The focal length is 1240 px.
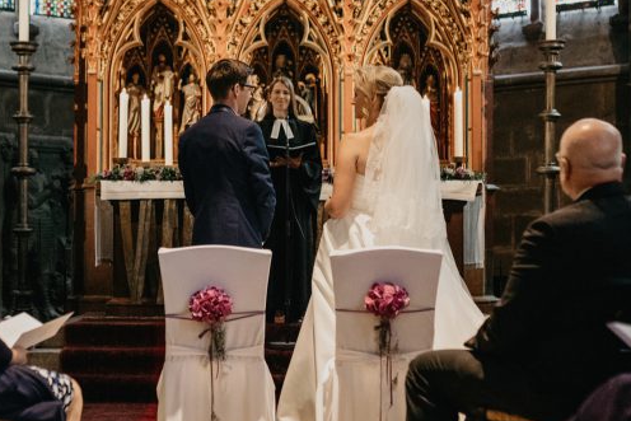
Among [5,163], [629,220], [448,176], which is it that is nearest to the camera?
[629,220]

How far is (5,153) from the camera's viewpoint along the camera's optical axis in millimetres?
13141

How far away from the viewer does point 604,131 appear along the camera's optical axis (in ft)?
12.0

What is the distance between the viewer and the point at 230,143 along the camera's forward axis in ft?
19.1

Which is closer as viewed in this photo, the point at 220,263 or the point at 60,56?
the point at 220,263

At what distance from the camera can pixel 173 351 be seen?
5129 mm

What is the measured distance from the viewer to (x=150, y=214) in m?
8.58

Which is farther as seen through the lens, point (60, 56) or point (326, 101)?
point (60, 56)

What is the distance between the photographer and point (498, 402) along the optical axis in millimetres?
3830

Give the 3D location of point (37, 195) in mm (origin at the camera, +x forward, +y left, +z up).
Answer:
(13121, 2970, 162)

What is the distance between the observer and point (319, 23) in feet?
30.7

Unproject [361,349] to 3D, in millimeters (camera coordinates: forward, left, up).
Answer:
(5084, -188, -565)

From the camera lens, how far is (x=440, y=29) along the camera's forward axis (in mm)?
9384

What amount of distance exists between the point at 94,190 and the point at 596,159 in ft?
18.9

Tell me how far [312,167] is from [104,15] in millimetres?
2375

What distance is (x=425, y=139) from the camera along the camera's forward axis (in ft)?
19.3

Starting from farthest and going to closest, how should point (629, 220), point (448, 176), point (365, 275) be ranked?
point (448, 176)
point (365, 275)
point (629, 220)

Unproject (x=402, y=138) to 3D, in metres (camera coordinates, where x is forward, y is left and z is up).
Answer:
(5.81, -0.41, 0.34)

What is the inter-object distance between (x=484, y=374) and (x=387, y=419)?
4.22 ft

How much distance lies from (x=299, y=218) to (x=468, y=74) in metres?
2.36

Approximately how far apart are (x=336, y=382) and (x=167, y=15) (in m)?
5.04

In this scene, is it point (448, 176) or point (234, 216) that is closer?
point (234, 216)

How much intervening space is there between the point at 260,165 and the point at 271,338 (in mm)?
2248
